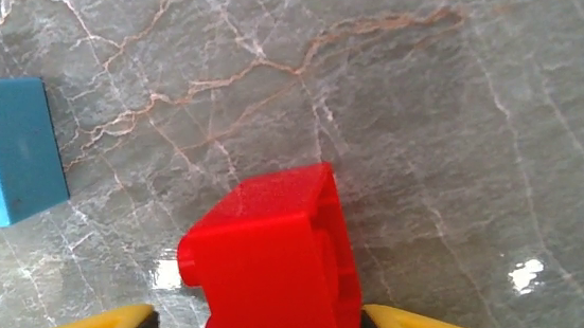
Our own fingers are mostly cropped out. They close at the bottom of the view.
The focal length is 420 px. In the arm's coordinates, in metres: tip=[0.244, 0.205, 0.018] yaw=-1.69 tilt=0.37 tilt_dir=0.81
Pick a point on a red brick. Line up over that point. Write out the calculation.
Red brick: at (275, 276)
Where the gripper would land: (259, 322)
Error right in the picture ≈ 0.010 m
Error up in the picture ≈ 0.025 m
Picture right, in the arm's axes = (cos(yaw), sin(yaw)) = (cos(-1.69), sin(-1.69)) = (-0.119, -0.993)
Picture up, in the arm's axes = (-sin(yaw), cos(yaw)) = (0.993, -0.119)
Move = error right · picture right + error up · picture up = 0.010 · (-0.119, -0.993) + 0.025 · (0.993, -0.119) = (0.024, -0.013) m
Target = tip + move = (0.244, 0.205) + (0.024, -0.013) = (0.268, 0.192) m
Length of the move = √(0.024² + (-0.013)²) = 0.027 m
Lined up before the move (within 0.02 m)? 0.027 ≥ 0.02, so no
